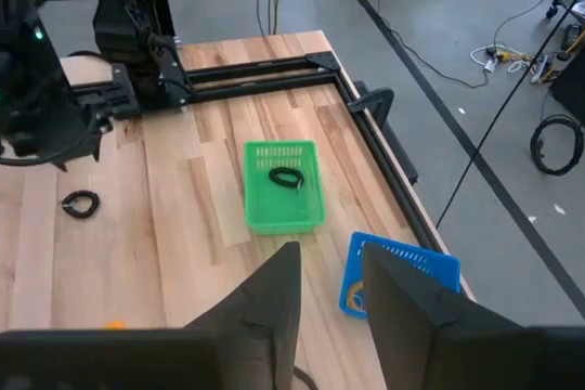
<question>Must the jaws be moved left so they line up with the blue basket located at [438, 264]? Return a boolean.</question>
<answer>false</answer>
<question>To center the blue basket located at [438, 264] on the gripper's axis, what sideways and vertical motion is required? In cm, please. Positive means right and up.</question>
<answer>[18.4, -21.0]</answer>
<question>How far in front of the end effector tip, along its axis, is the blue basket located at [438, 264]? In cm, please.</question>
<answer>33.7</answer>
